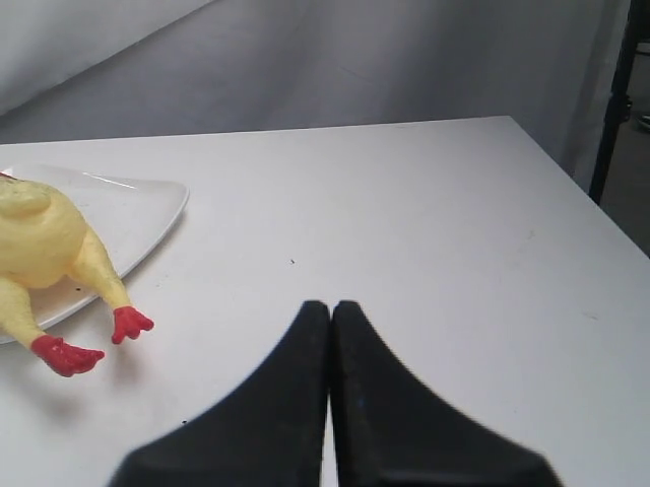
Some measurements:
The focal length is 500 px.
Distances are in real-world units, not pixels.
[request] Distance between point 112,448 and point 531,361 please
[reply] 27.0 cm
[request] Give the depth of point 218,53 relative to the camera.
[reply] 80.2 cm
[request] Say the depth of point 486,17.
[reply] 77.7 cm
[request] I want to know how far point 396,354 is from point 19,420.
[reply] 24.2 cm
[request] Given point 531,361 and point 112,448, return the one farther from the camera.
[reply] point 531,361
[request] the depth at point 415,238?
[reply] 46.0 cm
